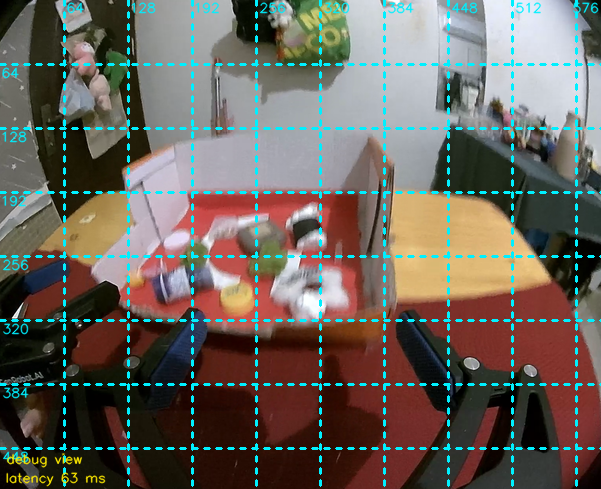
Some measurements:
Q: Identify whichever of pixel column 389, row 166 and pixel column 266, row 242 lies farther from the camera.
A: Pixel column 266, row 242.
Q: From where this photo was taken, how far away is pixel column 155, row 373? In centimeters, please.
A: Around 5.9 centimetres.
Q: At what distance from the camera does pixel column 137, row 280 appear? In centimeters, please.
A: Around 19.3 centimetres.
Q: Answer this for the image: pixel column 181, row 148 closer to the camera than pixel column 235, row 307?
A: Nope.
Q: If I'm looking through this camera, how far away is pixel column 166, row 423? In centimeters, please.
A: Around 9.9 centimetres.
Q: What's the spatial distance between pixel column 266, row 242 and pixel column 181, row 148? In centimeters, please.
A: Around 16.2 centimetres.
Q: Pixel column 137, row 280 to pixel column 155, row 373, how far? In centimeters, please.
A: Around 17.3 centimetres.
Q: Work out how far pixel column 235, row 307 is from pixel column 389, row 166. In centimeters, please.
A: Around 14.9 centimetres.
